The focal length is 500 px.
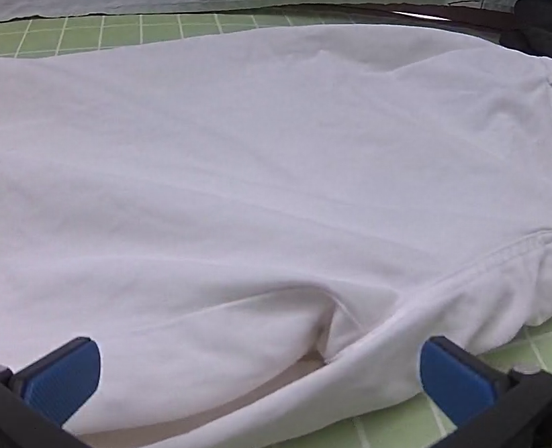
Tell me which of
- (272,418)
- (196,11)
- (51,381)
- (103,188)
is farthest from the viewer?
(196,11)

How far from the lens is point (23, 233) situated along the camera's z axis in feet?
0.687

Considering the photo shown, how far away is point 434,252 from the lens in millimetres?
230

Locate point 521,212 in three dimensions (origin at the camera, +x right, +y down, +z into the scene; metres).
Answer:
(0.140, -0.006, 0.263)

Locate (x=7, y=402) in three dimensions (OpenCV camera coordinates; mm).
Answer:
(-45, 31, 73)

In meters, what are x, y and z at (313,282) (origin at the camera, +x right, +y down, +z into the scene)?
(0.015, 0.023, 0.191)

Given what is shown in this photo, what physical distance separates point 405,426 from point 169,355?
10.8 cm

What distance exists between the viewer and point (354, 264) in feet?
0.679

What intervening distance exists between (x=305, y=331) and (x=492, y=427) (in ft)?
0.402

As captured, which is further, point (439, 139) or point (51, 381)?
point (439, 139)

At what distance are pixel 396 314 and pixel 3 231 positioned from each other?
180mm

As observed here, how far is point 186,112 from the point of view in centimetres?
31.1

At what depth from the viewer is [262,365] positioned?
0.177 metres

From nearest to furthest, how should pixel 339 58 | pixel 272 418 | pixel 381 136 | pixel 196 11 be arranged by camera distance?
pixel 272 418, pixel 381 136, pixel 339 58, pixel 196 11

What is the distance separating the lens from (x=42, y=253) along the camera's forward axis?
205 millimetres

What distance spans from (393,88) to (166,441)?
295 millimetres

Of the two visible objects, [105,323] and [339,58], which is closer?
[105,323]

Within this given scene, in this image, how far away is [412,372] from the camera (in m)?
0.199

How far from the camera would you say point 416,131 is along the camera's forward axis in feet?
1.034

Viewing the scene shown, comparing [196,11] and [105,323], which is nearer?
[105,323]

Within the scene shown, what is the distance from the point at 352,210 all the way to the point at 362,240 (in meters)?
0.041

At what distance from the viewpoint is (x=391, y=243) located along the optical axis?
0.739ft

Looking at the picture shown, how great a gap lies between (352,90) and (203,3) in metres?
0.219
